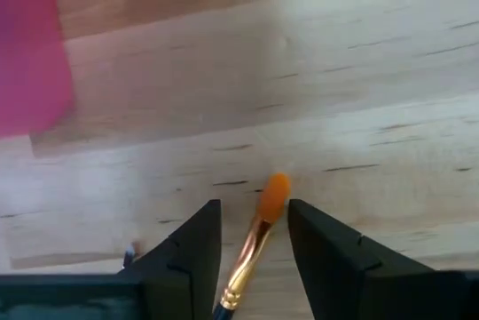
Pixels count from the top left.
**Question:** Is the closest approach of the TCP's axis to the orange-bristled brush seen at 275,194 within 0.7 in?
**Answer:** yes

